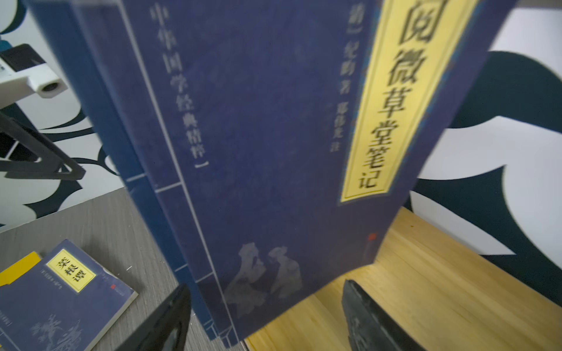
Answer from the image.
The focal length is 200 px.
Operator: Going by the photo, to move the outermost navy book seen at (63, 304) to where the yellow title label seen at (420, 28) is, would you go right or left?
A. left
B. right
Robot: B
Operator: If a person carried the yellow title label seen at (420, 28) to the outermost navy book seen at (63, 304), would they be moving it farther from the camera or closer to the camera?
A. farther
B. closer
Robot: A
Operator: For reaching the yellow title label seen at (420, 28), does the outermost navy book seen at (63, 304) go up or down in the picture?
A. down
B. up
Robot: B
